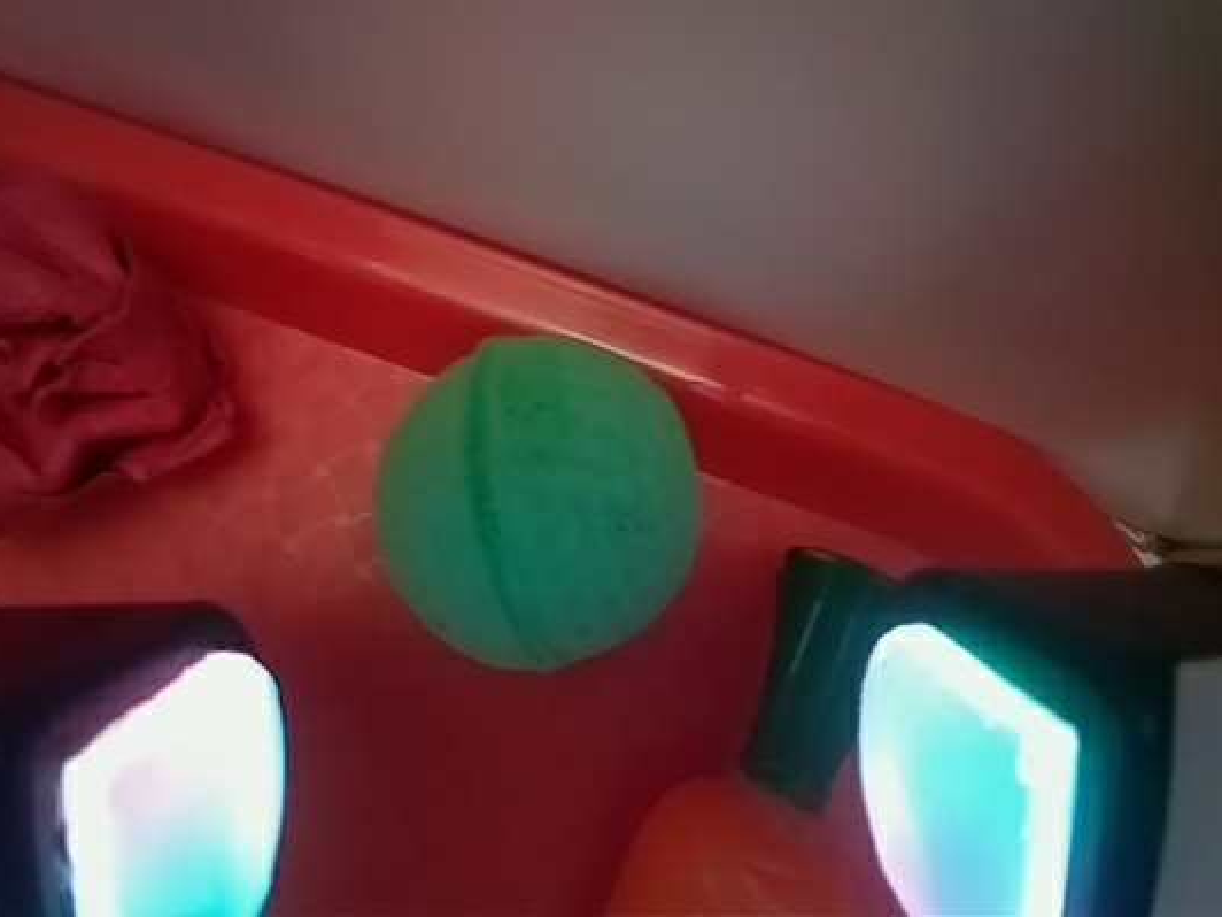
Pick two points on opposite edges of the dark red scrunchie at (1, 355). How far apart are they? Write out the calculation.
True size ≈ 4.3 cm
Opposite edges: (37, 178), (37, 518)
Size in pixels = 518 - 178 = 340 px
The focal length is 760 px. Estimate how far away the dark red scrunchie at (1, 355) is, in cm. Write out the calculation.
Distance = focal length × true size / size in pixels = 760 × 4.3 / 340 = 9.6 cm
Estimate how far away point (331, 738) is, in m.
0.111
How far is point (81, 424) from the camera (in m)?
0.094
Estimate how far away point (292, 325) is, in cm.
12.3
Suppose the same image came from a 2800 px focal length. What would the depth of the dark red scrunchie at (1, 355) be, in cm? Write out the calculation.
Distance = focal length × true size / size in pixels = 2800 × 4.3 / 340 = 35.4 cm
